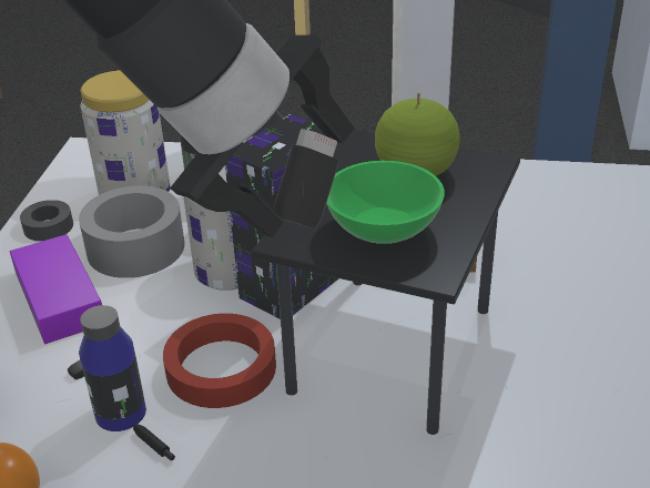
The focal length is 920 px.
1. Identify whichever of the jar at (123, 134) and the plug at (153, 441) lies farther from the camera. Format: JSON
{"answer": "jar"}
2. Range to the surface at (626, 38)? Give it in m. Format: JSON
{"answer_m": 2.730}
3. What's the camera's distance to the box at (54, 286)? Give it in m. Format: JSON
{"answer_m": 0.916}
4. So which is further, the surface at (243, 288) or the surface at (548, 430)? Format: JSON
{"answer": "surface at (243, 288)"}
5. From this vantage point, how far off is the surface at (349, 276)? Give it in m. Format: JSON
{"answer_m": 0.699}
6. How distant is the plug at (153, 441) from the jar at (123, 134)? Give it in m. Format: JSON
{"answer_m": 0.383}
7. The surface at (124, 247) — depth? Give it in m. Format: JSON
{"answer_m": 0.953}
